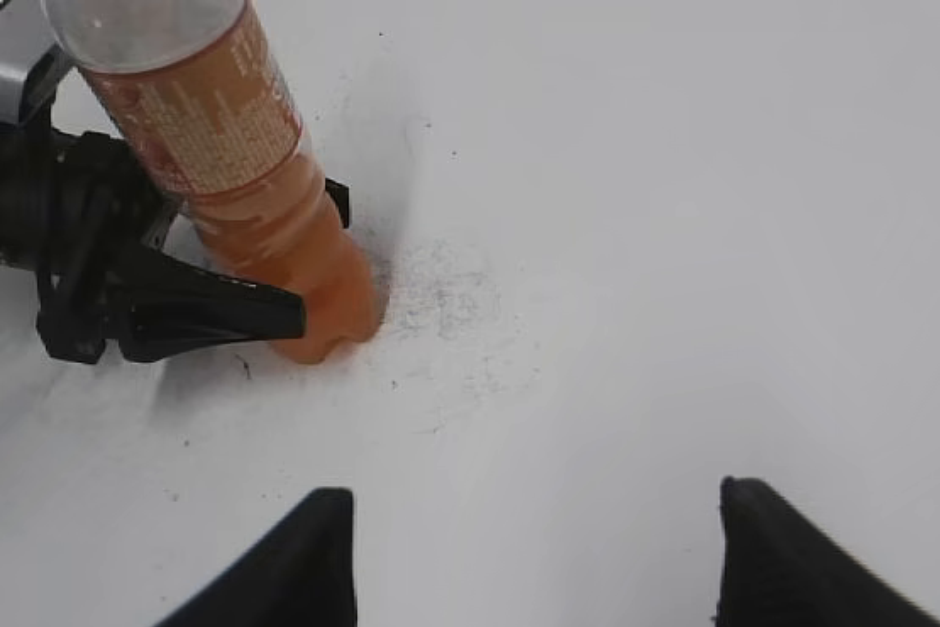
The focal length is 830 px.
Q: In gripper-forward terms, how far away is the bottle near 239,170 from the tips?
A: 19.8 centimeters
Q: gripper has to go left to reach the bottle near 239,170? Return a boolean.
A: True
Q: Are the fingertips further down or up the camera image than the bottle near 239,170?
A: Down
